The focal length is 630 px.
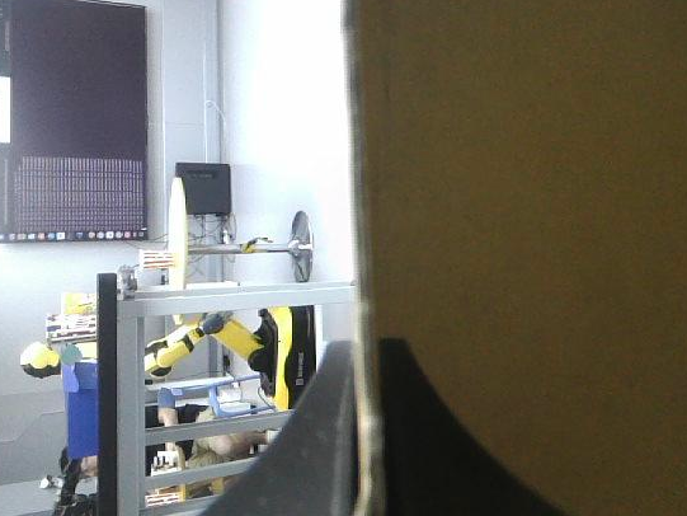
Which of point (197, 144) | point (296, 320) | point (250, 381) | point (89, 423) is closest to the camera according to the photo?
point (89, 423)

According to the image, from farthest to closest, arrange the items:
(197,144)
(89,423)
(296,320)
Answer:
(197,144)
(296,320)
(89,423)

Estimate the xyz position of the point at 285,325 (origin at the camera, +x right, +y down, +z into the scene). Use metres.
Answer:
(-0.372, 0.432, 4.054)

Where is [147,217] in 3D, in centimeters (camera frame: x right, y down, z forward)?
(-164.1, -34.1, 534.0)

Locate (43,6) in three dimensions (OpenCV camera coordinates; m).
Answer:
(-2.360, -1.985, 4.975)

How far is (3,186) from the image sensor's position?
4.945 metres

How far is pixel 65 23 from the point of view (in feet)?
16.510

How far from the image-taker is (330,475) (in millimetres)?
75

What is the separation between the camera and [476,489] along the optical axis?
0.071m

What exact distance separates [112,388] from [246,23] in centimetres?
409.0

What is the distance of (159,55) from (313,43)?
6.923 ft

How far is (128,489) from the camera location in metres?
1.712

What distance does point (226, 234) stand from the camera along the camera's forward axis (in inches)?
212.93

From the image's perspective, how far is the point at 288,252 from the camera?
4313 millimetres

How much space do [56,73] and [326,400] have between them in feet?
18.493

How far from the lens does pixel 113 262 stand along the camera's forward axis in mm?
5237

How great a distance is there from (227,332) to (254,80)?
6.543 feet

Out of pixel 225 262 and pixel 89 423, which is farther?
pixel 225 262

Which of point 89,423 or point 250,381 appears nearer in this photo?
point 89,423

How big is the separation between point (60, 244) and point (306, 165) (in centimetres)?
236.1

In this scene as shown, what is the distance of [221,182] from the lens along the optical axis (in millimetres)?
5397

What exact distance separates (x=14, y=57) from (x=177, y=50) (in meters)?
1.224
